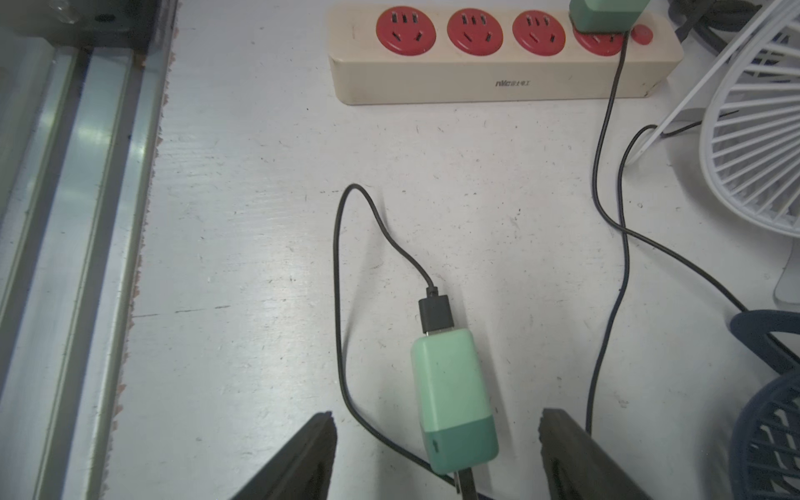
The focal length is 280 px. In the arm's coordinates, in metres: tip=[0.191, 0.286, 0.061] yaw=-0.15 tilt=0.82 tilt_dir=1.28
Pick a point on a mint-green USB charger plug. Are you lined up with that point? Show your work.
Mint-green USB charger plug: pixel (450, 390)
Where the gripper would land if lowered straight down: (425, 415)
Offset right in the picture ≈ 0.010 m
Offset up in the picture ≈ 0.009 m
Picture right, in the arm's axes = (cos(yaw), sin(yaw)) = (cos(-0.15), sin(-0.15)) = (0.989, -0.149)
Picture up, in the arm's axes = (-sin(yaw), cos(yaw)) = (0.149, 0.989)
Move = offset right × picture right + offset up × picture up = 0.010 × (0.989, -0.149) + 0.009 × (0.149, 0.989) = (0.011, 0.007) m
Target = tip + move = (0.191, 0.286) + (0.011, 0.007) = (0.202, 0.293) m
Distance to move = √(0.011² + 0.007²) = 0.013 m
Lined up (within 0.02 m)? 0.013 < 0.02, so yes
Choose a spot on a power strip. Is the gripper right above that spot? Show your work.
Power strip: pixel (476, 82)
Where the gripper would land if lowered straight down: (425, 415)
Offset right in the picture ≈ 0.036 m
Offset up in the picture ≈ 0.183 m
Picture right, in the arm's axes = (cos(yaw), sin(yaw)) = (cos(-0.15), sin(-0.15)) = (0.989, -0.149)
Picture up, in the arm's axes = (-sin(yaw), cos(yaw)) = (0.149, 0.989)
Move = offset right × picture right + offset up × picture up = 0.036 × (0.989, -0.149) + 0.183 × (0.149, 0.989) = (0.063, 0.176) m
Target = tip + move = (0.191, 0.286) + (0.063, 0.176) = (0.254, 0.462) m
Distance to move = √(0.063² + 0.176²) = 0.187 m
Lined up (within 0.02 m)? 0.187 ≥ 0.02, so no
